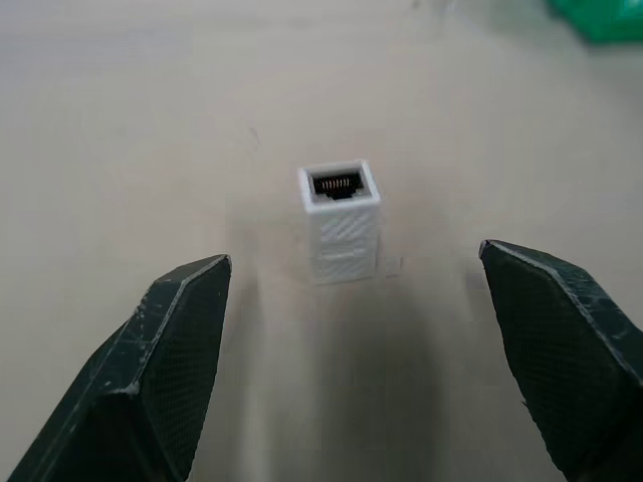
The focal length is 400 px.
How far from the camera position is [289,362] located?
0.103m

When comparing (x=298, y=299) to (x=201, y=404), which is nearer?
(x=201, y=404)

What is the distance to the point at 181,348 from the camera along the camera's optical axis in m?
0.067

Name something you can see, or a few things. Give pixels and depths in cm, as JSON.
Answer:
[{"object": "coupler", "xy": [340, 216], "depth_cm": 9.7}]

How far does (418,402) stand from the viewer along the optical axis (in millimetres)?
95

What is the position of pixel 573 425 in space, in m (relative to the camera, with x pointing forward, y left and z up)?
(0.064, -0.041, -0.030)

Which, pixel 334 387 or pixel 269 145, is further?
pixel 269 145

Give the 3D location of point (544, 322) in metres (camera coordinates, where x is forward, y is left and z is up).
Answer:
(0.072, -0.041, -0.015)

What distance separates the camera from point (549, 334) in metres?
0.070

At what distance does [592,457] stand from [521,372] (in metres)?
0.021

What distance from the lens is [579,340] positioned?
6.3cm

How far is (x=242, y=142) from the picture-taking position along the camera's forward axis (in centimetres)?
15.3

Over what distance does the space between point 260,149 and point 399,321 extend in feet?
0.274

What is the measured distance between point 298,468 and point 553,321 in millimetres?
62

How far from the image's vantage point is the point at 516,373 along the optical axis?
83 mm

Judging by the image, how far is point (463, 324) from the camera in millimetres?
107

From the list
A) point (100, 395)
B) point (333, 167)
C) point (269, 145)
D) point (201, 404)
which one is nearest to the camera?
point (100, 395)

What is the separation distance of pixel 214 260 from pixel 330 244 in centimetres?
3.0
